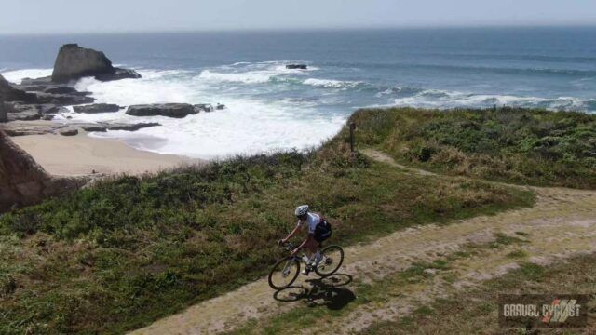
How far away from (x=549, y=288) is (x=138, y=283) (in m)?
9.75

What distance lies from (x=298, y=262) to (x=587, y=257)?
7.78 metres

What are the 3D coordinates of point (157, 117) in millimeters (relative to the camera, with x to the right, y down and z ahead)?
(-14115, -5018, 49875)

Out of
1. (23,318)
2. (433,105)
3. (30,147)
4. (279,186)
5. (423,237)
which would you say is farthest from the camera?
(433,105)

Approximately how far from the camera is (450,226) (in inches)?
615

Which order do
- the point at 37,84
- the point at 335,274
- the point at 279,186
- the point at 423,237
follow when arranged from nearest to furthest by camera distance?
the point at 335,274
the point at 423,237
the point at 279,186
the point at 37,84

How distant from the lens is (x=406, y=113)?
2895 cm

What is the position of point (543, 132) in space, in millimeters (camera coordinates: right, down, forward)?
(11853, -1687, 23922)

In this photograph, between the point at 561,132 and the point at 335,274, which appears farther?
the point at 561,132

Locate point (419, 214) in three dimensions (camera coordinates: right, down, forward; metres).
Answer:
(4.03, 1.56, 16.42)

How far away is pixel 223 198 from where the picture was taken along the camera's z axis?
17219 millimetres

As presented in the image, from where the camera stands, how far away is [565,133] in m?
23.6

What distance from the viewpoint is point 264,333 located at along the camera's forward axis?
401 inches

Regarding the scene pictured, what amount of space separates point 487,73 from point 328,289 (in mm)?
75834

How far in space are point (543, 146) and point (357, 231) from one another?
12.3 metres

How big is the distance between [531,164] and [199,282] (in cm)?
1540

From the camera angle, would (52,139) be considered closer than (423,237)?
No

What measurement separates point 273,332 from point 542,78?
73730mm

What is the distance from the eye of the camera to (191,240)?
46.5 feet

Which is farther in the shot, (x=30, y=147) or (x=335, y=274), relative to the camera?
(x=30, y=147)

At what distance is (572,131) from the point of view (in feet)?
77.3

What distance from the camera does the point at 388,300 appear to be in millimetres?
11352

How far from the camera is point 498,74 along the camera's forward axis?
77.8 meters
